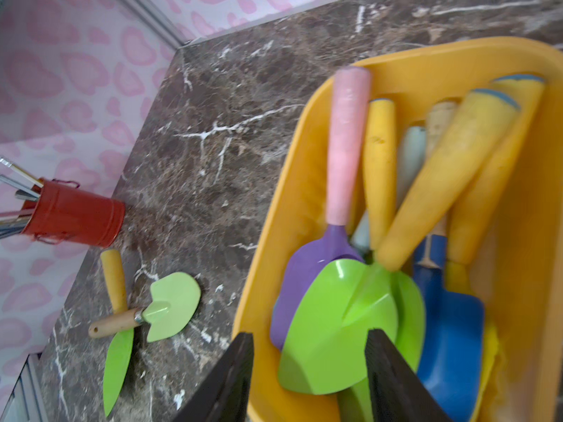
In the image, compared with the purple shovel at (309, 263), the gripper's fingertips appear lower.
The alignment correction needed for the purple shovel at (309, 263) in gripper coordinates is 0.003 meters right and 0.034 meters down.
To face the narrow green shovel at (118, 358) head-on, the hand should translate 0.261 meters left and 0.228 meters down.
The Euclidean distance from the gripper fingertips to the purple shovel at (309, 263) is 0.099 meters.
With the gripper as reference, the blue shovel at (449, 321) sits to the right.
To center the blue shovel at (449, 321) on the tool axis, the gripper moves 0.087 meters right and 0.032 meters down.
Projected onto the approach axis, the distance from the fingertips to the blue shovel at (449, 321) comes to 0.039 meters.
